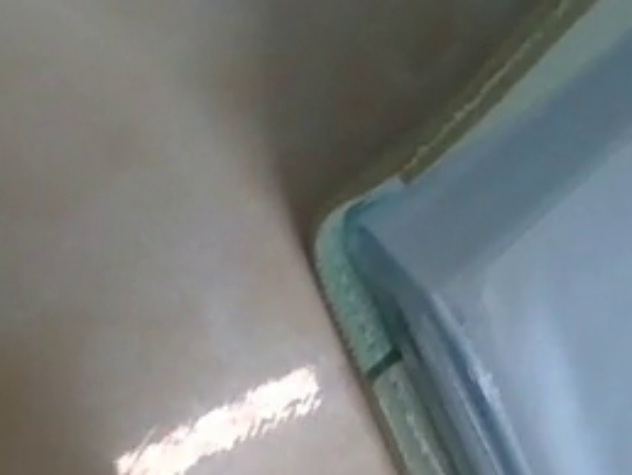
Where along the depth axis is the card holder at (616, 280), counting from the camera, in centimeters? Maybe 13.2 centimeters.
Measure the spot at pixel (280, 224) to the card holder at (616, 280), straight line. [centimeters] My estimate is 4.7 centimeters.
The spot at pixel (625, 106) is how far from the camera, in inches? Close to 5.4 inches.
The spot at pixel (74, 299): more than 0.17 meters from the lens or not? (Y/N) N.
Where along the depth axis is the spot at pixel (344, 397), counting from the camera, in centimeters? Close to 12.9 centimeters.
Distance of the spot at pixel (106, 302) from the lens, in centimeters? 10.7 centimeters, roughly.
